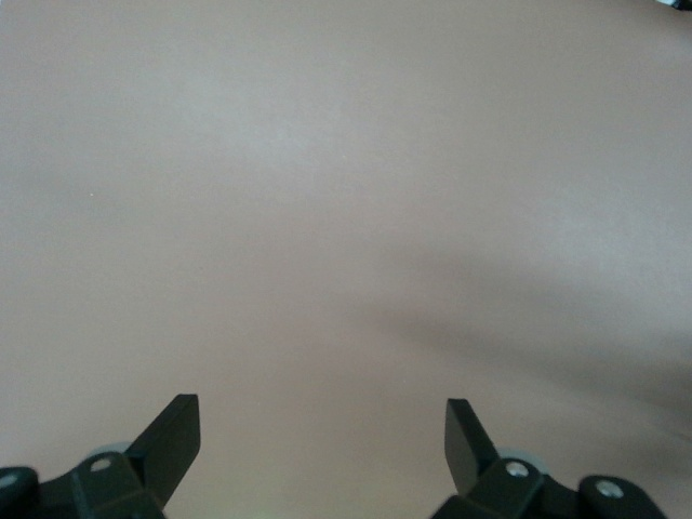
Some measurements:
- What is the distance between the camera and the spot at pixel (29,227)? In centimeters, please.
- 64.3 cm
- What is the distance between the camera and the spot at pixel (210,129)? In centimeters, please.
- 60.4 cm
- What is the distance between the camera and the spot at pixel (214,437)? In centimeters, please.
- 67.4 cm
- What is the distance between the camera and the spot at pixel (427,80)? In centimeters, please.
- 57.4 cm
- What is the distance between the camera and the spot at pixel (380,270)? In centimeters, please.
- 61.7 cm
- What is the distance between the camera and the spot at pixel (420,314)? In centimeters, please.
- 62.2 cm
